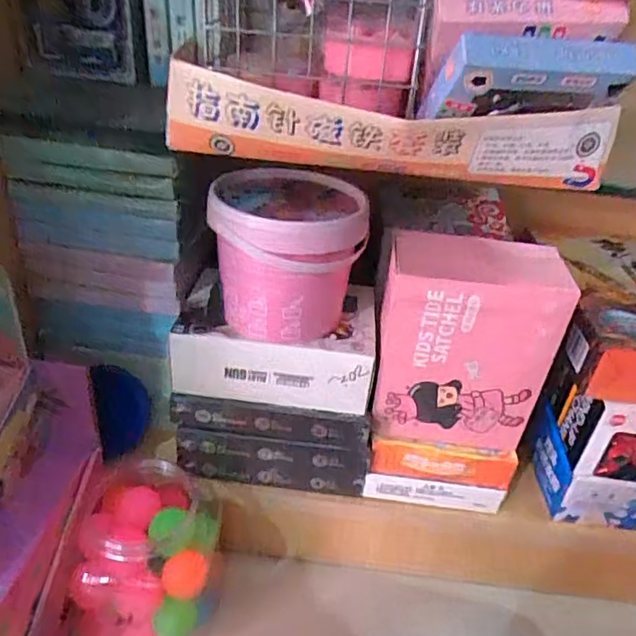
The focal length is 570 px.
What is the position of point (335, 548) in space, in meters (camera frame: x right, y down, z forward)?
(0.019, 0.248, 0.609)

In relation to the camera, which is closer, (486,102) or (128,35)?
(486,102)

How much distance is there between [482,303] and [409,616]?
36.0cm

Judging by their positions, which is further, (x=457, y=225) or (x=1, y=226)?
(x=457, y=225)

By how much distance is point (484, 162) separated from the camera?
0.35m

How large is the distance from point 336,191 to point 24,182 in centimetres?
26.7

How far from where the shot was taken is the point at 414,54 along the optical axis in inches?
12.61

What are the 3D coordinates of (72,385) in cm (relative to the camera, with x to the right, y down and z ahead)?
(-22.8, 6.3, 52.6)

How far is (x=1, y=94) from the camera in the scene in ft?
1.44

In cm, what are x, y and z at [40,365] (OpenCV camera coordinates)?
(-25.1, 4.3, 51.2)

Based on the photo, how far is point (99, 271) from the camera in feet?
1.72

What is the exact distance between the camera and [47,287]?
0.53 m

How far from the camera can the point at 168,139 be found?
14.30 inches

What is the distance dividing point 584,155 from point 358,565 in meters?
0.48

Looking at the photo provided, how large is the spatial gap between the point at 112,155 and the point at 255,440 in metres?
0.28

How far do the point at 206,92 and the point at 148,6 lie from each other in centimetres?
20.1

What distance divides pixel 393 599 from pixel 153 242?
0.45 metres

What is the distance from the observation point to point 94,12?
0.46 m

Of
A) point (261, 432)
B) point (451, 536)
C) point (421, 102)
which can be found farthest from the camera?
point (451, 536)

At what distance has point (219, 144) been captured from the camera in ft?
1.15

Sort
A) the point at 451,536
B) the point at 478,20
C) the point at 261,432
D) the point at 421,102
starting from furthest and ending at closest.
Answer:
the point at 451,536, the point at 261,432, the point at 421,102, the point at 478,20

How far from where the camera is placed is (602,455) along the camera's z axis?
536mm

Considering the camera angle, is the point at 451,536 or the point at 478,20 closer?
the point at 478,20
